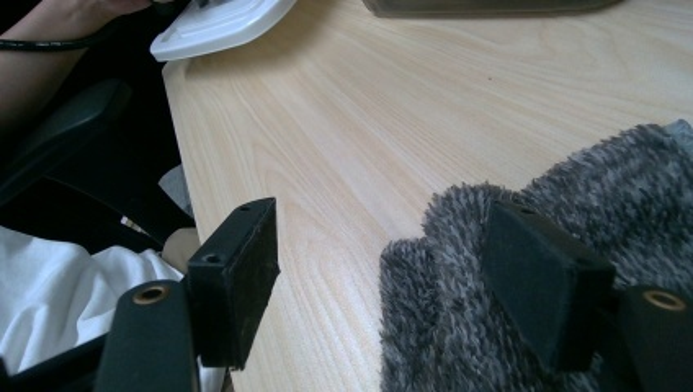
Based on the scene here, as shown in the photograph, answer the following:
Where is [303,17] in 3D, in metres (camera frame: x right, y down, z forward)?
(-0.045, -0.189, 0.373)

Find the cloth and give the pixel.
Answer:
(458, 270)

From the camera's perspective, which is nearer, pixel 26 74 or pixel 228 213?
pixel 228 213

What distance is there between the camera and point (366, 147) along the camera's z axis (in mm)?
217

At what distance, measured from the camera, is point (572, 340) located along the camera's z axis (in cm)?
6.3

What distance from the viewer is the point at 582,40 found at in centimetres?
18.1

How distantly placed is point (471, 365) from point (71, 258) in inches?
14.76

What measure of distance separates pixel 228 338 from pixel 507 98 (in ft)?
0.576

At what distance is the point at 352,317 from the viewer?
16.1 cm

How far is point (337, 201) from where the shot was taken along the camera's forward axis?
0.671ft

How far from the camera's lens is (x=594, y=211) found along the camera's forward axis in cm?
11.0

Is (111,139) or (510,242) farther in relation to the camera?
(111,139)

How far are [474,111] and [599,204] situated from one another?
0.094 metres

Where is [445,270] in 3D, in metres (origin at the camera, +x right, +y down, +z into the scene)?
(0.031, 0.024, 0.112)

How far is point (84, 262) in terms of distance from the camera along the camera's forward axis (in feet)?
1.128

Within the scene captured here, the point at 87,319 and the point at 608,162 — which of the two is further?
the point at 87,319

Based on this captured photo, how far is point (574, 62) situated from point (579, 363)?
0.537 feet

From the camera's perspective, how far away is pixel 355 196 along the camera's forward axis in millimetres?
200
